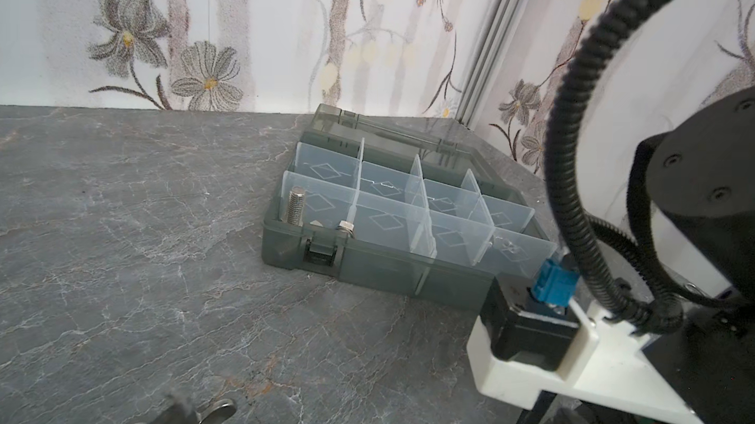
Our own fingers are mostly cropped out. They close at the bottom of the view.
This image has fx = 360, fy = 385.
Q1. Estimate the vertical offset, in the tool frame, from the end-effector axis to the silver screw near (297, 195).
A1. Move the gripper 4 centimetres down.

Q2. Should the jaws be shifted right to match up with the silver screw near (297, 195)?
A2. No

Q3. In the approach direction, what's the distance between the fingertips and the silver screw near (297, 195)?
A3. Around 23 centimetres to go.

